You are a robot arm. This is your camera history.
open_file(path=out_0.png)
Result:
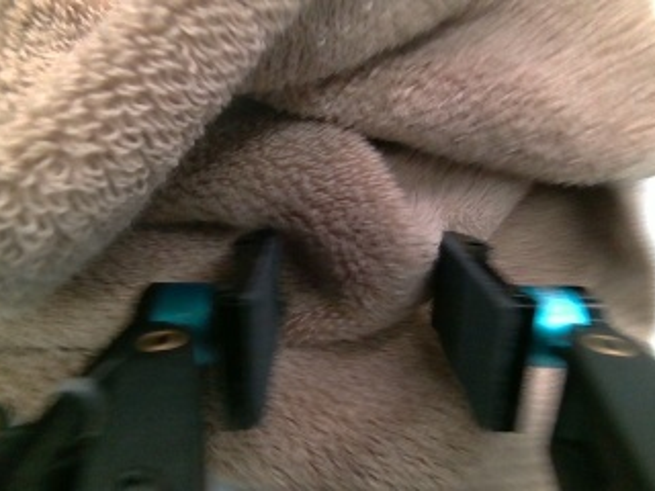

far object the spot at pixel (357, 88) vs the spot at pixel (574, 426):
spot at pixel (357, 88)
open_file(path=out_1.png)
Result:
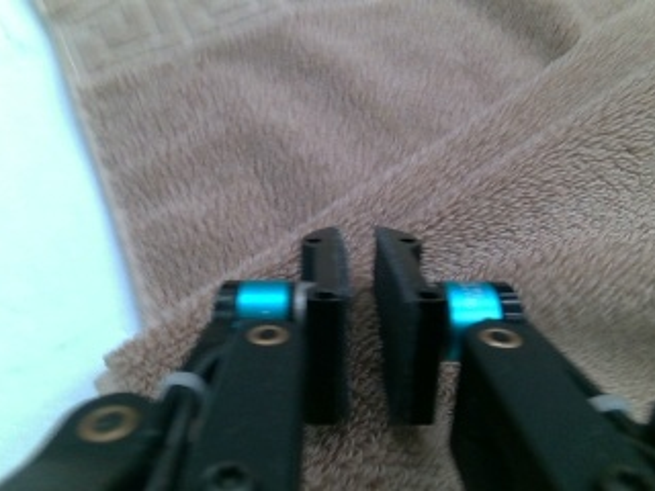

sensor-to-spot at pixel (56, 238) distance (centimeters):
14.3
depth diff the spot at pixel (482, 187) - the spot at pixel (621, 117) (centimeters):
-2.0
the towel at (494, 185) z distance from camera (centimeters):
13.5
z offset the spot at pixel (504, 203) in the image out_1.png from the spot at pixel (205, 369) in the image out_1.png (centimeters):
6.3
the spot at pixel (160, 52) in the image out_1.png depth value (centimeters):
19.4
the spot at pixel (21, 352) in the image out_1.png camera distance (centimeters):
12.3
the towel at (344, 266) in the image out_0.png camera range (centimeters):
8.6
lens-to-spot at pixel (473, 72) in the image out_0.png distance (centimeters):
9.9
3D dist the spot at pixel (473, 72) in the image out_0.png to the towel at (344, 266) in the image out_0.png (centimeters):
5.3
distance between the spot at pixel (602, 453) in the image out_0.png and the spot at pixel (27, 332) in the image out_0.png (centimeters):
9.5
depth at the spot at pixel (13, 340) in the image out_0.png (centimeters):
8.2
